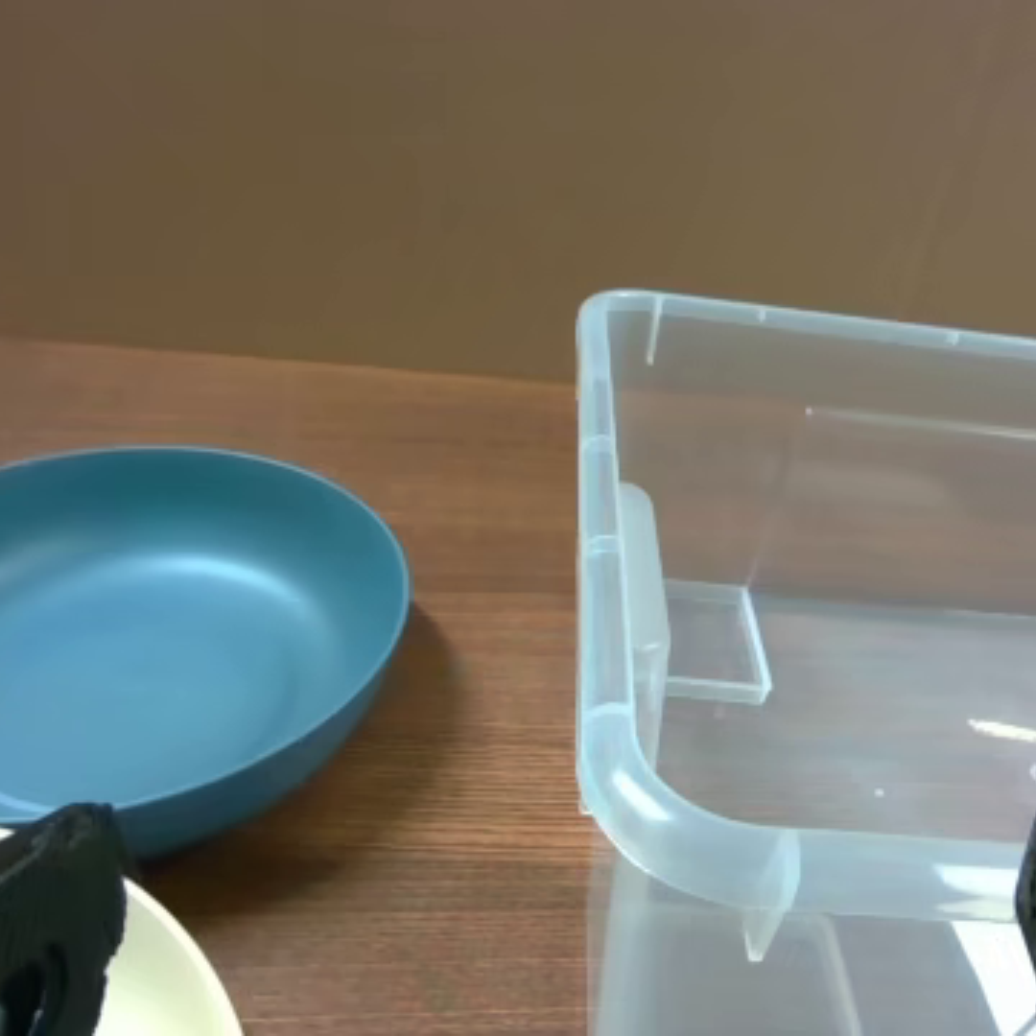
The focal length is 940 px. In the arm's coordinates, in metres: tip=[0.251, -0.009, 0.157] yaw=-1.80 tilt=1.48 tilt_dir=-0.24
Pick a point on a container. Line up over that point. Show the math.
Container: at (1008, 574)
Spot straight below the gripper: below the picture
Offset right in the picture ≈ 0.216 m
Offset up in the picture ≈ 0.289 m
Picture right, in the arm's axes = (cos(yaw), sin(yaw)) = (cos(-1.80), sin(-1.80)) = (-0.227, -0.974)
Picture up, in the arm's axes = (-sin(yaw), cos(yaw)) = (0.974, -0.227)
Move = offset right × picture right + offset up × picture up = 0.216 × (-0.227, -0.974) + 0.289 × (0.974, -0.227) = (0.232, -0.276) m
Target = tip + move = (0.251, -0.009) + (0.232, -0.276) = (0.483, -0.285) m
Length of the move = √(0.232² + (-0.276)²) = 0.361 m
Lined up already (within 0.02 m)? 0.361 ≥ 0.02, so no
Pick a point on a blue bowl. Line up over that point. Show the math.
Blue bowl: at (93, 631)
Spot straight below the gripper: below the picture
Offset right in the picture ≈ -0.168 m
Offset up in the picture ≈ 0.221 m
Picture right, in the arm's axes = (cos(yaw), sin(yaw)) = (cos(-1.80), sin(-1.80)) = (-0.227, -0.974)
Picture up, in the arm's axes = (-sin(yaw), cos(yaw)) = (0.974, -0.227)
Move = offset right × picture right + offset up × picture up = -0.168 × (-0.227, -0.974) + 0.221 × (0.974, -0.227) = (0.253, 0.113) m
Target = tip + move = (0.251, -0.009) + (0.253, 0.113) = (0.504, 0.104) m
Length of the move = √(0.253² + 0.113²) = 0.277 m
Lined up already (within 0.02 m)? 0.277 ≥ 0.02, so no
